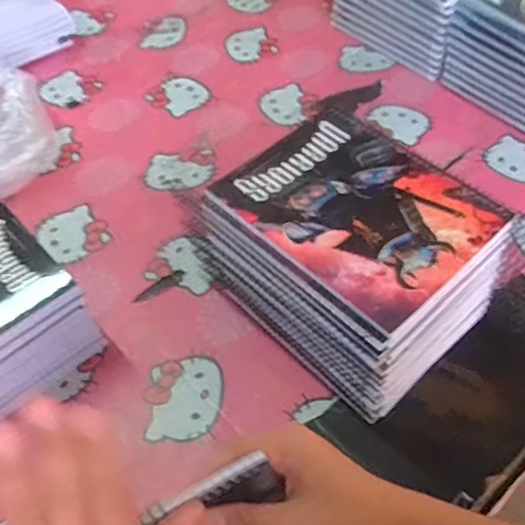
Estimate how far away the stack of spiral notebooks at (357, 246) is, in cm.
50.5
